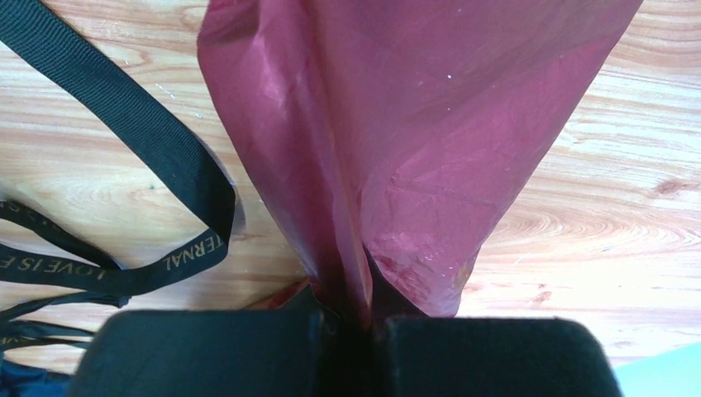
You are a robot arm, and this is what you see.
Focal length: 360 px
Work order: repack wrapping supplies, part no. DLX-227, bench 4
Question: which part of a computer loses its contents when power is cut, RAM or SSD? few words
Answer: RAM

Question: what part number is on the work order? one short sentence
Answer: The part number is DLX-227.

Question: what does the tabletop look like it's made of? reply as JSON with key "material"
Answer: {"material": "wood or wood-look laminate"}

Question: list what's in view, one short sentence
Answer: A maroon sheet or bag, black ribbon with gold lettering, dark gripper fingers, a bit of something blue and a pale turquoise corner on a wood-grain surface.

Question: how far the spot at [412, 124] from the spot at [455, 124]
Report lengths in centimeters.
Answer: 1.8

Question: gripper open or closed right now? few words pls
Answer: closed, pinching something

Question: If I'm looking through this camera, how far away is the spot at [455, 124], in centimeters?
Answer: 15.1

